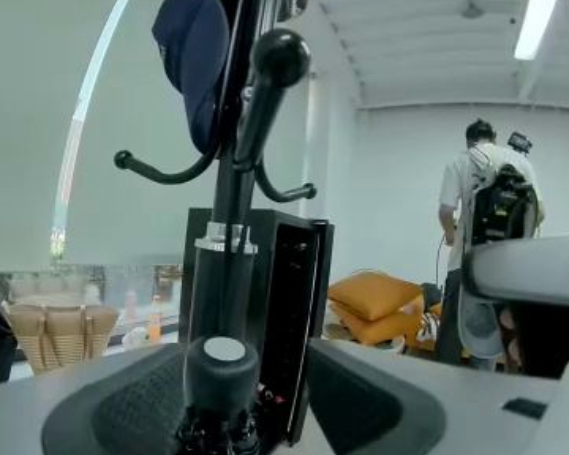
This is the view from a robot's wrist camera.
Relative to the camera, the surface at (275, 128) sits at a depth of 164 centimeters.
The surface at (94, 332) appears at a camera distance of 57 centimeters.
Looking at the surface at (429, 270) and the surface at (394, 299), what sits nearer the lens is the surface at (394, 299).
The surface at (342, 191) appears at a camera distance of 238 centimeters.
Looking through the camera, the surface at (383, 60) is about 212 centimeters away.
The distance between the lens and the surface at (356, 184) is 278 centimeters.
